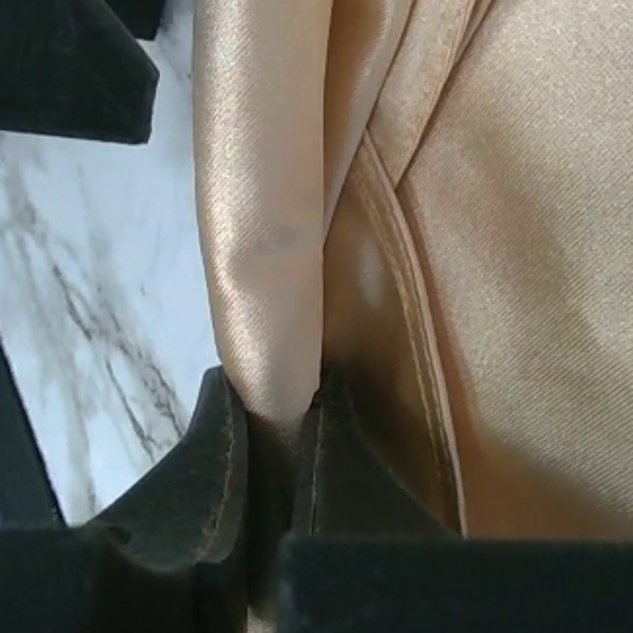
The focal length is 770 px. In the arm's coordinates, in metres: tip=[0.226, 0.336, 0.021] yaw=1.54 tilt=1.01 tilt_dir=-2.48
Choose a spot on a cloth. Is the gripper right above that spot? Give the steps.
Cloth: at (569, 106)
Where the gripper would land: (327, 380)
Error right in the picture: about 0.052 m
Error up in the picture: about 0.052 m
Picture right, in the arm's axes = (cos(yaw), sin(yaw)) = (cos(1.54), sin(1.54)) = (0.031, 1.000)
Picture up, in the arm's axes = (-sin(yaw), cos(yaw)) = (-1.000, 0.031)
Move = error right * picture right + error up * picture up = 0.052 * (0.031, 1.000) + 0.052 * (-1.000, 0.031) = (-0.050, 0.054) m
Target = tip + move = (0.226, 0.336) + (-0.050, 0.054) = (0.176, 0.390) m
Length of the move = sqrt((-0.050)^2 + 0.054^2) = 0.074 m
Lined up (within 0.02 m)? 0.074 >= 0.02, so no
